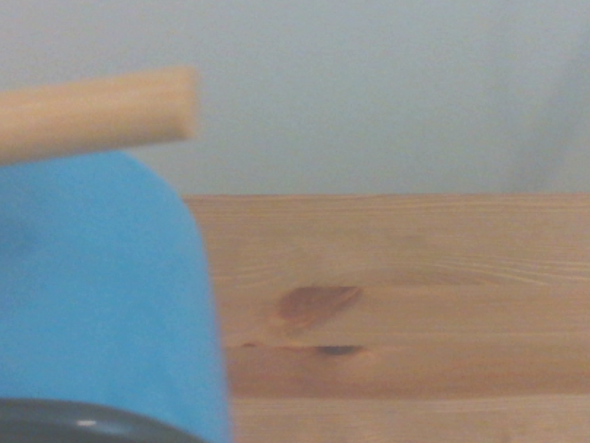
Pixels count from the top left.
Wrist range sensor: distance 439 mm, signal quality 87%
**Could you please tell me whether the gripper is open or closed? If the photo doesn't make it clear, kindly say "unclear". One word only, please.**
Unclear

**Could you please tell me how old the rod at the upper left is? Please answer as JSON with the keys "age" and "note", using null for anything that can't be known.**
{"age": null, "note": "Sorry, the age of the rod can't be told from the photo."}

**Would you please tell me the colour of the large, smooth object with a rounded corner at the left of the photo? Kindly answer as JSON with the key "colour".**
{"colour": "blue"}

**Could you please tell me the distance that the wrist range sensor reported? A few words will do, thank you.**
It reported 439 mm.

**What's the distance from my viewpoint to the wooden peg at (37, 125)? (in millimeters)**
The camera is 106mm from the wooden peg at (37, 125).

